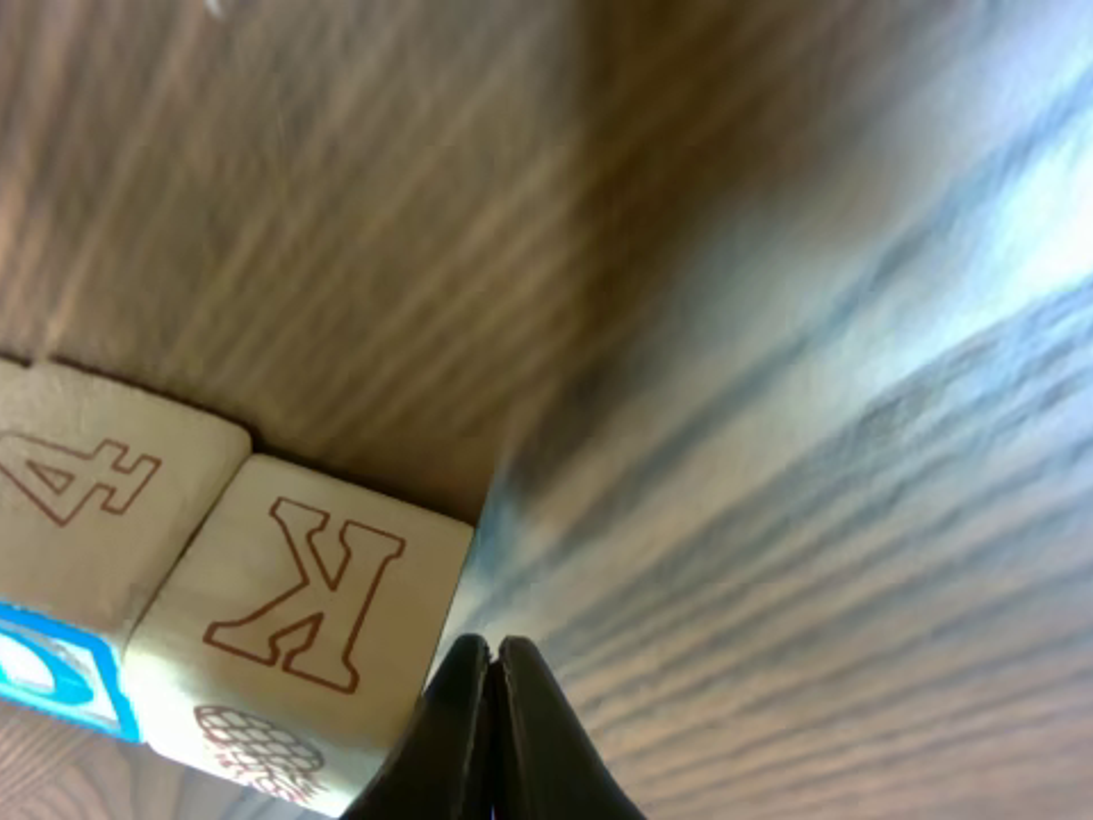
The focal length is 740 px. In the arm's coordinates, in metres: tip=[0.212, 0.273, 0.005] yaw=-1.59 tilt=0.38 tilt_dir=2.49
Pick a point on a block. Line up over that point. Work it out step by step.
Block: at (17, 550)
Where the gripper would land: (509, 589)
Offset right in the image ~ -0.050 m
Offset up in the image ~ 0.023 m
Image right, in the arm's axes = (cos(yaw), sin(yaw)) = (cos(-1.59), sin(-1.59)) = (-0.019, -1.000)
Image up, in the arm's axes = (-sin(yaw), cos(yaw)) = (1.000, -0.019)
Move = offset right * image right + offset up * image up = -0.050 * (-0.019, -1.000) + 0.023 * (1.000, -0.019) = (0.024, 0.050) m
Target = tip + move = (0.212, 0.273) + (0.024, 0.050) = (0.236, 0.323) m
Length of the move = sqrt(0.024**2 + 0.050**2) = 0.055 m
Lined up before the move (within 0.02 m)? 0.055 >= 0.02, so no
